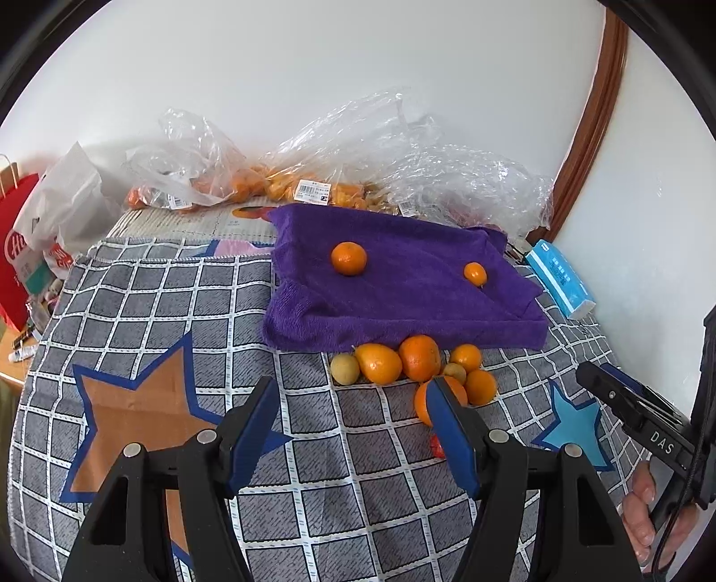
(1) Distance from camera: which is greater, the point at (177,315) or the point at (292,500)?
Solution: point at (177,315)
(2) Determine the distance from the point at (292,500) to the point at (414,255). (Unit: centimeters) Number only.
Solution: 33.0
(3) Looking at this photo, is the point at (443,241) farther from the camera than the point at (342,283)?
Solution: Yep.
